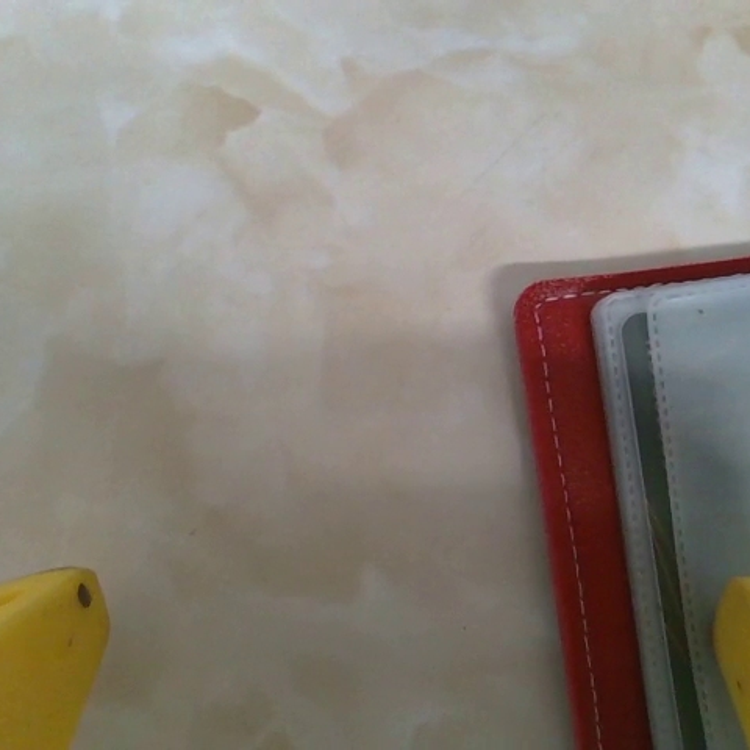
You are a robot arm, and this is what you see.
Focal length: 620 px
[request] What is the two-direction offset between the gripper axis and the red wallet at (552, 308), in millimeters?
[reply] Move the gripper 23 millimeters to the right and 39 millimeters up.
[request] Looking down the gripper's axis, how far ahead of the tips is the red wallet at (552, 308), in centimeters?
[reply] Approx. 2.6 centimeters.
